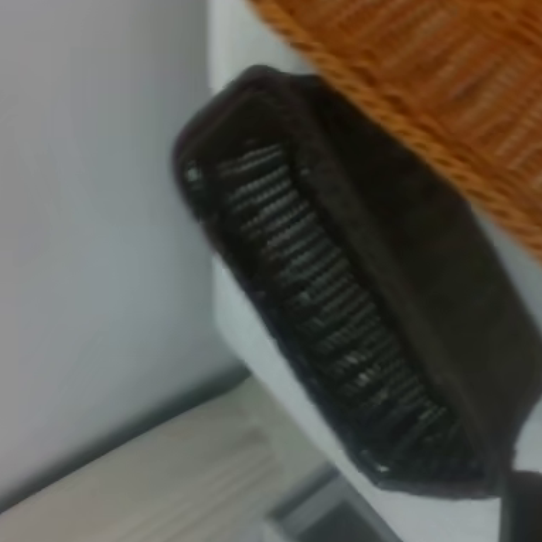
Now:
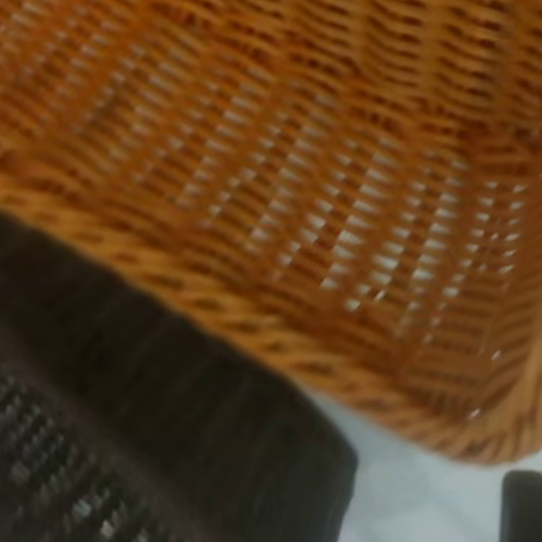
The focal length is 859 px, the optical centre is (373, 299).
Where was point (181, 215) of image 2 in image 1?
[497, 160]
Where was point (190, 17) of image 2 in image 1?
[529, 42]
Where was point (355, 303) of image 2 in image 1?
out of view
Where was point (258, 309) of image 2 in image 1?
[531, 221]
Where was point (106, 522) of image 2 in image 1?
[363, 374]
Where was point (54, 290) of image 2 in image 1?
[394, 196]
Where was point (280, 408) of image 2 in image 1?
[512, 313]
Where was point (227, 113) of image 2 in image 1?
[538, 104]
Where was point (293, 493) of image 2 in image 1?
[508, 371]
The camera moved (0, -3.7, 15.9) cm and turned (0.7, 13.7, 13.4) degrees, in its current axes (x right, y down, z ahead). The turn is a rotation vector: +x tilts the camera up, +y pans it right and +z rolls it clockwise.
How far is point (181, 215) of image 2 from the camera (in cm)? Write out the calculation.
In image 1: (497, 160)
Lens distortion: small
With the camera's turn undone = (497, 160) rotated by (-0.7, -13.7, -13.4) degrees = (258, 170)
Shift in x = 258 − 181 = 77 px
Pixels from centre = 258 − 373 = -115 px
Depth = (focal length × move right − pixels from centre × move ahead) / shift = (859 × 0 − (-115) × 15.9) / 77 = (0 − (-1828.5)) / 77 = 1828.5 / 77 = 23.7 cm
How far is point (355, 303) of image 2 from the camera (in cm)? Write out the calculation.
In image 1: out of view, so can't triangulate
Depth by eye ≈ 23.0 cm
